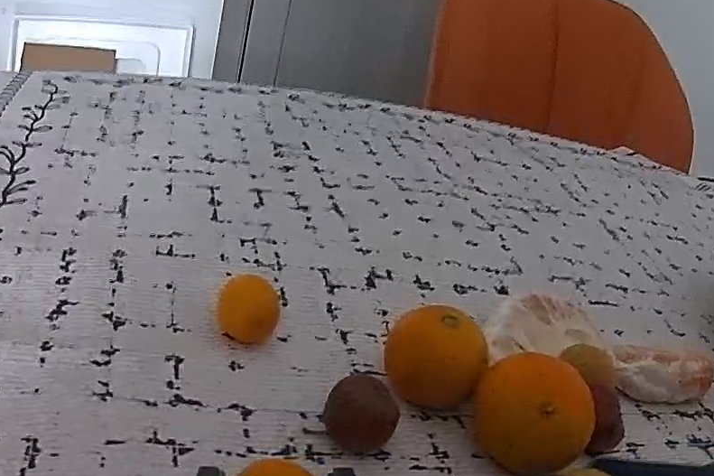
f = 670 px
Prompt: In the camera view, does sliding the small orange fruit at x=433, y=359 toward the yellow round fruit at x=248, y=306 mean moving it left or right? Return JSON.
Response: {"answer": "left"}

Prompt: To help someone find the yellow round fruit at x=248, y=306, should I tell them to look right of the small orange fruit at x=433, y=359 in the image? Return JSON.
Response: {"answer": "no"}

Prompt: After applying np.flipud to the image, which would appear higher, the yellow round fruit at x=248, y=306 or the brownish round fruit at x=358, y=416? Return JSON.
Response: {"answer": "the brownish round fruit"}

